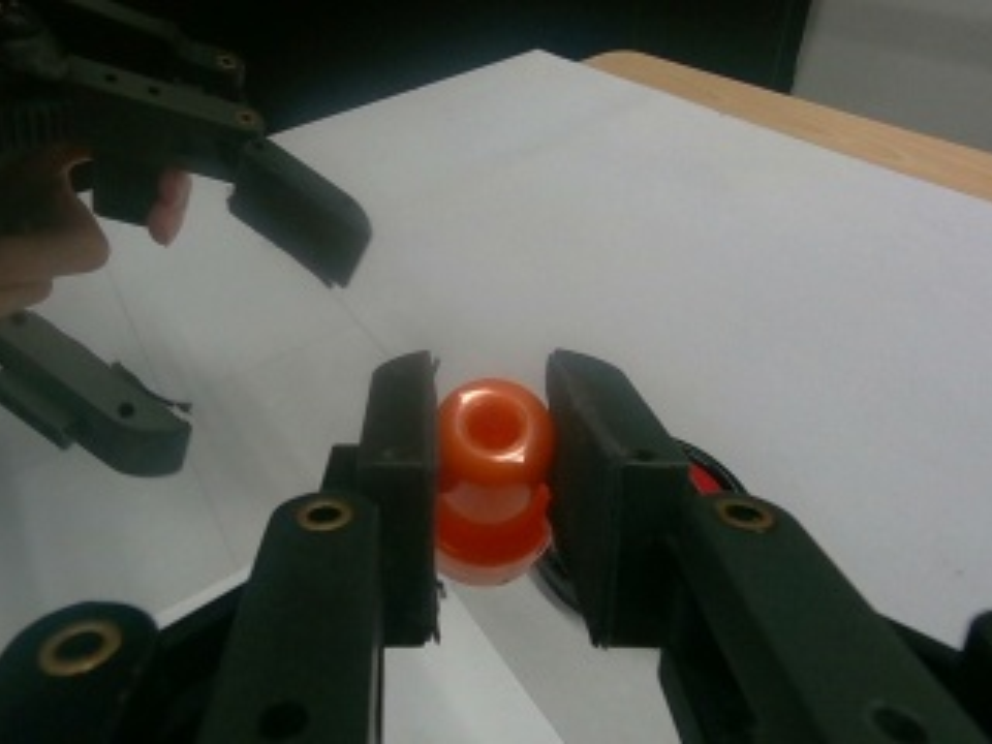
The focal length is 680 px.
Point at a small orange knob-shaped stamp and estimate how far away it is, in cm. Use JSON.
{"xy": [494, 426], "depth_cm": 9.7}
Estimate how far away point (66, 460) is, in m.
0.27
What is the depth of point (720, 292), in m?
0.30
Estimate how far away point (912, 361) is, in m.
0.26
